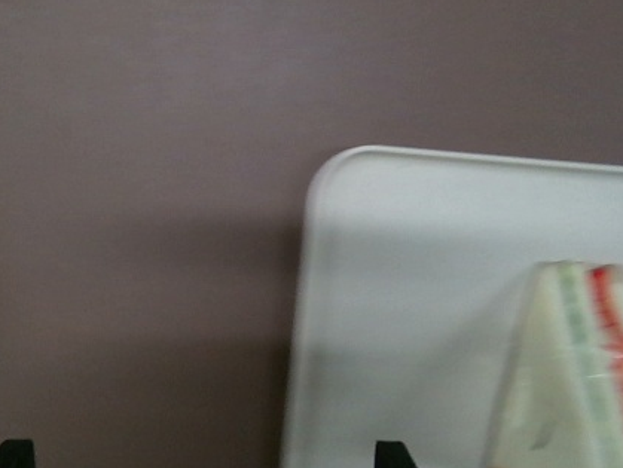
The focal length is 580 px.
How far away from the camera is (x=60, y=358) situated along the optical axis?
35.6 centimetres

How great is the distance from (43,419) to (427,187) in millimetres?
288

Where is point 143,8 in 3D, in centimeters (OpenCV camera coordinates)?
(-9.6, -12.8, 32.5)

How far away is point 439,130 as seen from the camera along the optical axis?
347 millimetres

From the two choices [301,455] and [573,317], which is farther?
[301,455]

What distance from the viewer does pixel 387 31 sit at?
336 millimetres

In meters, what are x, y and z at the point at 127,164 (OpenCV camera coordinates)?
(-0.111, -0.042, 0.339)

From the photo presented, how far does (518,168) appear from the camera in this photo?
35.2cm

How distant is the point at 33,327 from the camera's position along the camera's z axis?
13.82 inches

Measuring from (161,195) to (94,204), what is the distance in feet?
0.137

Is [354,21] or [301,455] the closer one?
[354,21]

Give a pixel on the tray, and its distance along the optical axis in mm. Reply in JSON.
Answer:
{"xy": [411, 330], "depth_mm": 364}

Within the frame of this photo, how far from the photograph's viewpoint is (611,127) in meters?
0.353

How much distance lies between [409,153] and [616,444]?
18.8 centimetres

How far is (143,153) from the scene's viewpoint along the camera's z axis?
339mm

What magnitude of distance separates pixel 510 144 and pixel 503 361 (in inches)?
5.26

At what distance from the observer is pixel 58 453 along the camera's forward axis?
36.7 centimetres
